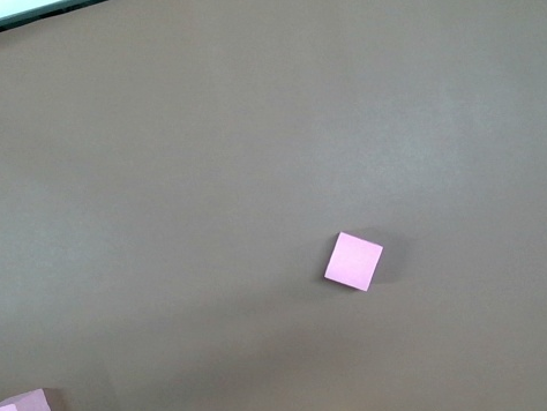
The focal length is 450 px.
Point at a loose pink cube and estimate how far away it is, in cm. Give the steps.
Pixel: (354, 261)
Edges: (344, 285), (362, 238)
Apparent size = sqrt((362 - 344)**2 + (285 - 238)**2) = 50 px
Actual size ~ 6.5 cm
Depth = focal length * actual size / apparent size = 450 * 6.5 / 50 = 58.5 cm
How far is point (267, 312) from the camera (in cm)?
65.7
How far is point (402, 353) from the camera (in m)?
0.65
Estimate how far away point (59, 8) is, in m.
0.62
